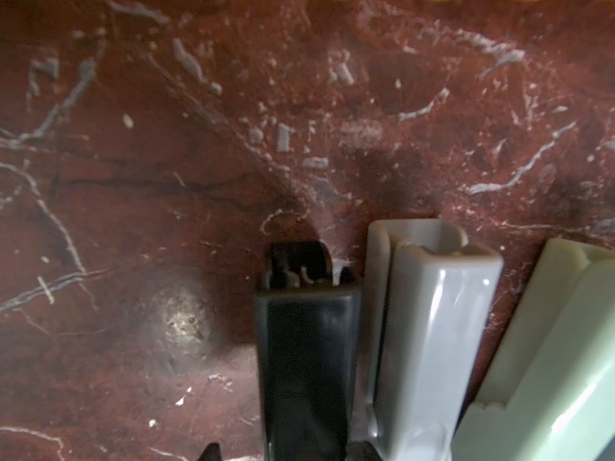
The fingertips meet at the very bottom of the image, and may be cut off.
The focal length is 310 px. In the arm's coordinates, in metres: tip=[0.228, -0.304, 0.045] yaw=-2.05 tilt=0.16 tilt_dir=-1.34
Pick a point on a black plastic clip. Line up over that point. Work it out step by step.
Black plastic clip: pixel (304, 367)
Going straight down, the gripper lands at: (286, 454)
Error right in the image ≈ 0.004 m
Error up in the image ≈ 0.033 m
Image right, in the arm's axes = (cos(yaw), sin(yaw)) = (cos(-2.05), sin(-2.05)) = (-0.461, -0.887)
Image up, in the arm's axes = (-sin(yaw), cos(yaw)) = (0.887, -0.461)
Move = error right × image right + error up × image up = 0.004 × (-0.461, -0.887) + 0.033 × (0.887, -0.461) = (0.027, -0.019) m
Goal = tip + move = (0.228, -0.304) + (0.027, -0.019) = (0.255, -0.323) m
Distance to move = √(0.027² + (-0.019)²) = 0.033 m
Lined up before the move (within 0.02 m)? 0.033 ≥ 0.02, so no
